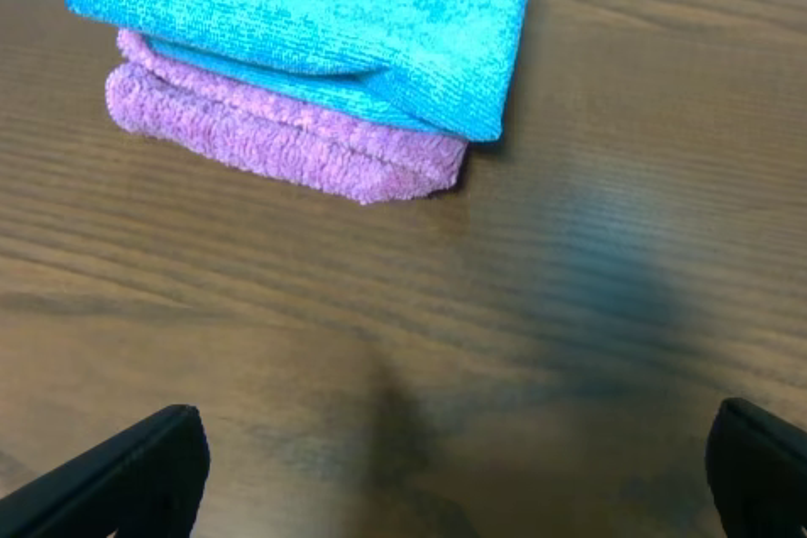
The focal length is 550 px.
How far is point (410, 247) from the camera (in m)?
0.21
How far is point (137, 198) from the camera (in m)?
0.23
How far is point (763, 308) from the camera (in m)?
0.20
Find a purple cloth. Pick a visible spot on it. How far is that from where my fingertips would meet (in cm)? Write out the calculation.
Where the fingertips would meet: pixel (442, 429), depth: about 9.5 cm
Purple cloth: pixel (271, 134), depth: about 21.5 cm
Forward = object depth - fingertip depth = 21.5 - 9.5 = 12.0 cm
Right of the fingertips: about -6.8 cm
Down from the fingertips: about -7.3 cm
Distance = sqrt(forward^2 + right^2 + down^2) = sqrt(12.0^2 + (-6.8)^2 + (-7.3)^2) = 15.6 cm
